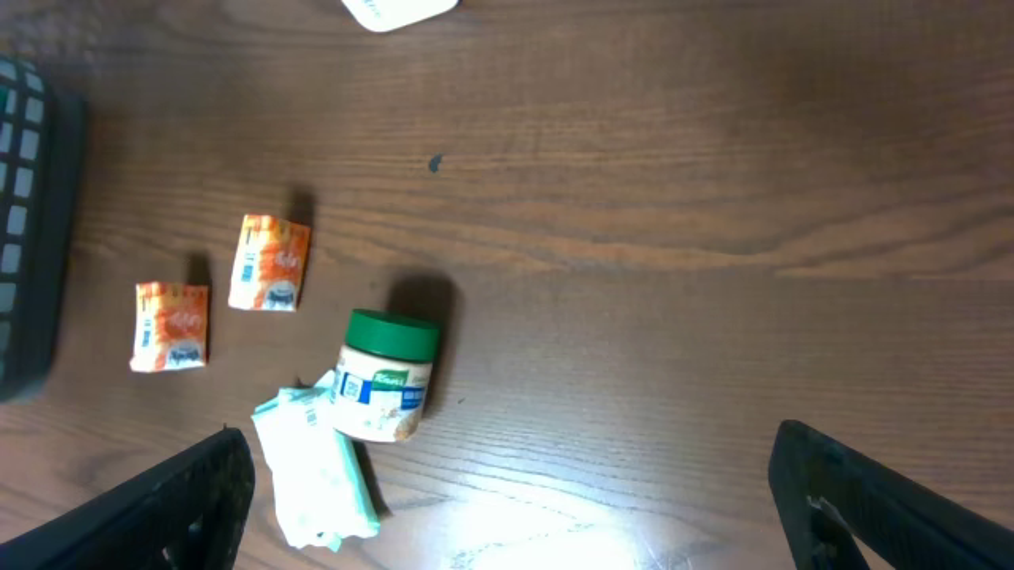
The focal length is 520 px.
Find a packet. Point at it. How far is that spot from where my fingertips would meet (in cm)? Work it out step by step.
Where the fingertips would meet: pixel (501, 471), depth ≈ 9.5 cm
Packet: pixel (170, 331), depth ≈ 43.2 cm
Forward = object depth − fingertip depth = 43.2 − 9.5 = 33.7 cm
Right of the fingertips ≈ -28.1 cm
Down from the fingertips ≈ 0.7 cm
Straight-line distance = √(forward² + right² + down²) = √(33.7² + (-28.1)² + 0.7²) = 43.9 cm
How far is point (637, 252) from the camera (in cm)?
36.8
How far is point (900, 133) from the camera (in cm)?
32.7
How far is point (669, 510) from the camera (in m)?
0.350
